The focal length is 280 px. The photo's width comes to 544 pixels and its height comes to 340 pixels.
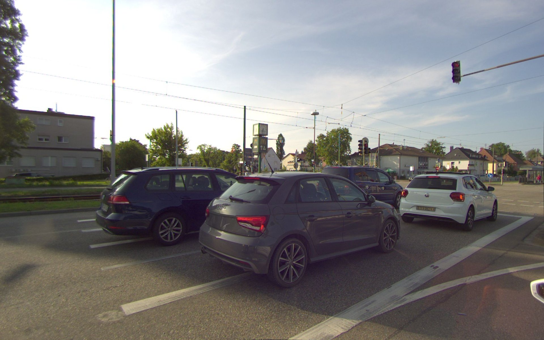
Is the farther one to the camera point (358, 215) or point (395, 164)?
point (395, 164)

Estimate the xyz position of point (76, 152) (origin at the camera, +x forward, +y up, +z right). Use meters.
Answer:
(52.15, 3.56, -36.97)

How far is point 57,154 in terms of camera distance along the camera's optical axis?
50.6 meters

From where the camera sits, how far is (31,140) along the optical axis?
49.5 m

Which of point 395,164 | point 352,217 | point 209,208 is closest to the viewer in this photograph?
point 209,208

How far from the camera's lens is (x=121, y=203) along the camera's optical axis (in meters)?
4.91

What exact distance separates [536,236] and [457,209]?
157 centimetres

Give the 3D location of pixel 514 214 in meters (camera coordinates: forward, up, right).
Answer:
(9.77, -1.41, 8.44)

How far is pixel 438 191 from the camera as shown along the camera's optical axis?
7.21m

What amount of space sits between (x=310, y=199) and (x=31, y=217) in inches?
298

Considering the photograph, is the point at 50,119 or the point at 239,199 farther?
the point at 50,119

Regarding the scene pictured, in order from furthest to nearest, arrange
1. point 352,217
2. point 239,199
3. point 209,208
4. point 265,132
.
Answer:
point 265,132
point 352,217
point 209,208
point 239,199

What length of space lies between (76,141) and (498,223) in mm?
63508

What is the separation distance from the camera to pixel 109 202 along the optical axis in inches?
190

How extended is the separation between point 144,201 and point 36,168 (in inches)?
2325

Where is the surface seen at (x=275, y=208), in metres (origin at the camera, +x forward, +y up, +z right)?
(3.47, -0.44, 0.02)

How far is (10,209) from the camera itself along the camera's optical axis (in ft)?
25.6

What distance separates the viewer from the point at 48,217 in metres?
7.31

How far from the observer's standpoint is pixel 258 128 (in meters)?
24.8

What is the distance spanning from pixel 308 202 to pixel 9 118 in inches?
1495

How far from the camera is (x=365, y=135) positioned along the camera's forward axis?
21158 mm

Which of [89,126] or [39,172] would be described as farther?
[89,126]

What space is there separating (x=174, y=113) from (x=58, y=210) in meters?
40.5
